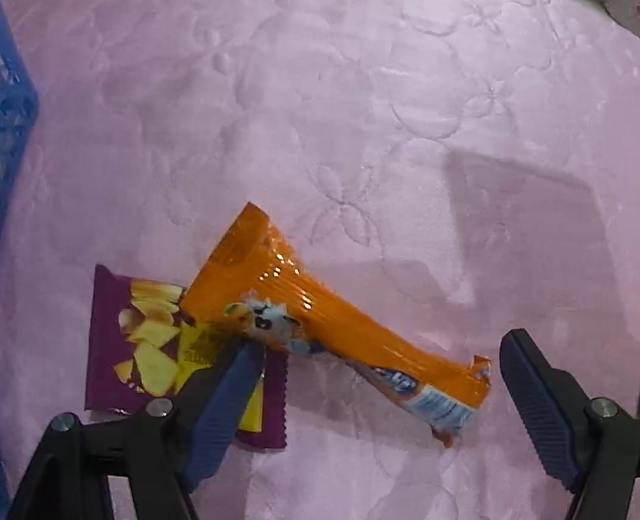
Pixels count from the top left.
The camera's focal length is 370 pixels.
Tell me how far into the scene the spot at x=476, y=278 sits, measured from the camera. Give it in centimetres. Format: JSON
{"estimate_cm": 16.7}

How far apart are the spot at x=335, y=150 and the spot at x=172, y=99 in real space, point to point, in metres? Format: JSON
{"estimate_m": 0.093}

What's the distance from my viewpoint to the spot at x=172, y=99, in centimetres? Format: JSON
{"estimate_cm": 17.4}

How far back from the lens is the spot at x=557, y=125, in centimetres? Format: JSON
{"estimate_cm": 19.6}

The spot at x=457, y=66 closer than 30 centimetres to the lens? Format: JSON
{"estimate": true}

